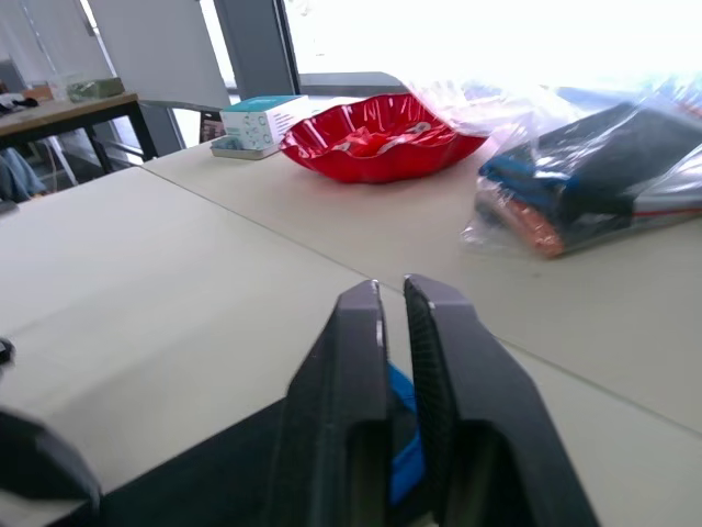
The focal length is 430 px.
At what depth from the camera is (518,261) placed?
26.8cm

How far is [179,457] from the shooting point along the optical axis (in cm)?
18.2

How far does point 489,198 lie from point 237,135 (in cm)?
43.1

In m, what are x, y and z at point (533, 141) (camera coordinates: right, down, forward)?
(0.127, -0.084, 0.296)

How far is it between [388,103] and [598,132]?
30.4 centimetres

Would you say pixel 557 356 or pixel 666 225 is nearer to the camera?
pixel 557 356

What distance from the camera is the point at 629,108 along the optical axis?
0.285 meters

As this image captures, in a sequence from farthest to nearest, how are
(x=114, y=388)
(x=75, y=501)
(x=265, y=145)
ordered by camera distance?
(x=265, y=145), (x=114, y=388), (x=75, y=501)

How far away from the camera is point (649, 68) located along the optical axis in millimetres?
278

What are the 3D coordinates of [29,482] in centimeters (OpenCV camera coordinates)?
(-12.2, 8.4, 16.3)

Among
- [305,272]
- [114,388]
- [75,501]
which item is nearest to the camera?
[75,501]

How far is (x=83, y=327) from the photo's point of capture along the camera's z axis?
302 mm

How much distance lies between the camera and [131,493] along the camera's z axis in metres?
0.170

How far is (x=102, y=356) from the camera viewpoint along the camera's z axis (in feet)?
0.880

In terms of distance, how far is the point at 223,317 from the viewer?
281 mm

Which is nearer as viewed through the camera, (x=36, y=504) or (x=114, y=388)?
(x=36, y=504)

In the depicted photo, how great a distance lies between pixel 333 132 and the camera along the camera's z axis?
0.537 metres

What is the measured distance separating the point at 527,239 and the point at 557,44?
147 mm

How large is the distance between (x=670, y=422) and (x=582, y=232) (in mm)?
132

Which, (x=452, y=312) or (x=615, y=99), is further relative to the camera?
(x=615, y=99)

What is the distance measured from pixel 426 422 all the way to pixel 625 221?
25.4cm

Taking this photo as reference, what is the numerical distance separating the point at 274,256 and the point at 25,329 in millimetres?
189

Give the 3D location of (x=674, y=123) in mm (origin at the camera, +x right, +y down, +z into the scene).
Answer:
(213, -92, 279)
